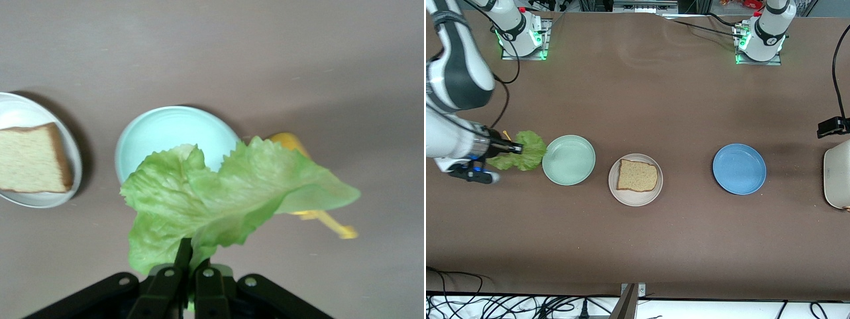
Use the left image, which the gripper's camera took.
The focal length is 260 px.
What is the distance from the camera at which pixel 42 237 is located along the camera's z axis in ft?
1.681

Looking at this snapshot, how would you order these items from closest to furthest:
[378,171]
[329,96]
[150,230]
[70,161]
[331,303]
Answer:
[150,230], [329,96], [378,171], [70,161], [331,303]

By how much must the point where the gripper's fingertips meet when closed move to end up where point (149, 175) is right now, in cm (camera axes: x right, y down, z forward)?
(-3.2, -5.0, 0.9)

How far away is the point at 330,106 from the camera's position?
355 millimetres

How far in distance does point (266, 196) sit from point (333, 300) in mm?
480

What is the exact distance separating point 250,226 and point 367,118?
11.99 inches

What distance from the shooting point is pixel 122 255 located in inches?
20.12

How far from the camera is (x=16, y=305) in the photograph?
0.608 m

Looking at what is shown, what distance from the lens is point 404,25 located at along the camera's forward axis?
308 millimetres

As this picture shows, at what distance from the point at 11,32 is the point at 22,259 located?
1.469 ft

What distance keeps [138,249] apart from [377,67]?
1.167 feet

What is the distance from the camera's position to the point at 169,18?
33.0cm

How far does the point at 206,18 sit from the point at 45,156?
32.1 cm

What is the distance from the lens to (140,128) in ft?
1.251

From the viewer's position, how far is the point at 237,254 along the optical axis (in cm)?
48.1

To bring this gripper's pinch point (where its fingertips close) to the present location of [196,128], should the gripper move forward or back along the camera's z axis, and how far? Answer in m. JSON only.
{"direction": "forward", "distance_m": 0.216}

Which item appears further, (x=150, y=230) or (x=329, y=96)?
(x=329, y=96)

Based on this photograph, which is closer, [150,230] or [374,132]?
[150,230]

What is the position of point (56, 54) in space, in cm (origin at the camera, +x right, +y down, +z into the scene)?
(-22.4, -15.2, 36.3)

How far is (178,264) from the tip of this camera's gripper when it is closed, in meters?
0.038

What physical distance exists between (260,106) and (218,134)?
0.071 meters

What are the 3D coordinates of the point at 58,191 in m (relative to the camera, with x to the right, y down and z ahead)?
(-0.258, 0.052, 0.425)

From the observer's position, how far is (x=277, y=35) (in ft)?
1.069

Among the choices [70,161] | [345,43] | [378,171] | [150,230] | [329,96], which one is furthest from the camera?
[70,161]

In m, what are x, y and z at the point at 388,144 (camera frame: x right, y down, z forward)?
(0.252, -0.024, 0.366)

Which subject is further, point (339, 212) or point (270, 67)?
point (339, 212)

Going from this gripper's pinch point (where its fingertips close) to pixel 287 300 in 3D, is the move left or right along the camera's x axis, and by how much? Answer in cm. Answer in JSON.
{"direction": "right", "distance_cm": 3.9}
